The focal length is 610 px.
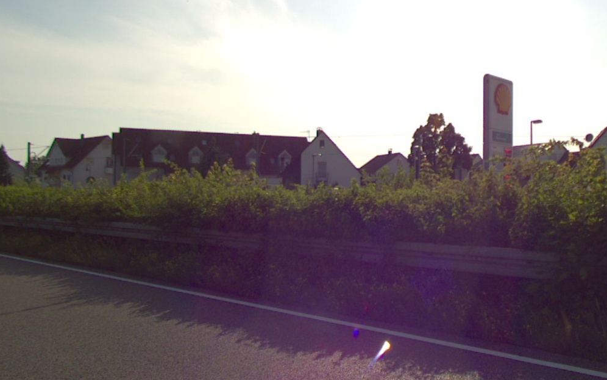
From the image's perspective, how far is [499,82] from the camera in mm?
26369

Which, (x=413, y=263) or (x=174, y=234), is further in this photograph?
(x=174, y=234)

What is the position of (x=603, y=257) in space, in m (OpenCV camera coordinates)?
(2.84, 0.63, 5.44)

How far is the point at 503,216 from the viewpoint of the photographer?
265 inches

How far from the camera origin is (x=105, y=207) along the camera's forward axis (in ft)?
44.7

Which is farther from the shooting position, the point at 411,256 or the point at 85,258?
the point at 85,258

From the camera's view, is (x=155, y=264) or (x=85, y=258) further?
(x=85, y=258)

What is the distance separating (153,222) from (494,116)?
18829 mm

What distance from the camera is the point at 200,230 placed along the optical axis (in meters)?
10.6

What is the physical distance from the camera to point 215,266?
952 cm

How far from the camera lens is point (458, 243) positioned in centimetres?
678

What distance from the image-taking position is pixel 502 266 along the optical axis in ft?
20.8

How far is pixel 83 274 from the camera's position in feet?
36.6

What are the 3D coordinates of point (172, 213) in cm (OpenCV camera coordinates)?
(-224, 40, 1107)

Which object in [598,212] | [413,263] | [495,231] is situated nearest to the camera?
[598,212]

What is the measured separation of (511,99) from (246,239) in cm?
2080

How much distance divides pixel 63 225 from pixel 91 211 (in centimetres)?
216

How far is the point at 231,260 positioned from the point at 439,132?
46199 millimetres

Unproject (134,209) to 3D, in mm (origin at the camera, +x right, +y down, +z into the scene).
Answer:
(-3176, 360, 12270)

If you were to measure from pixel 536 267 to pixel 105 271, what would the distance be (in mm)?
8216

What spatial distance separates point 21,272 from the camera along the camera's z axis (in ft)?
39.3

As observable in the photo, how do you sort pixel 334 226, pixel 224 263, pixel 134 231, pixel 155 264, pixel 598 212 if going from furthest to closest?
pixel 134 231 > pixel 155 264 > pixel 224 263 > pixel 334 226 > pixel 598 212

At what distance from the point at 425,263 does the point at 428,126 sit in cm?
4793
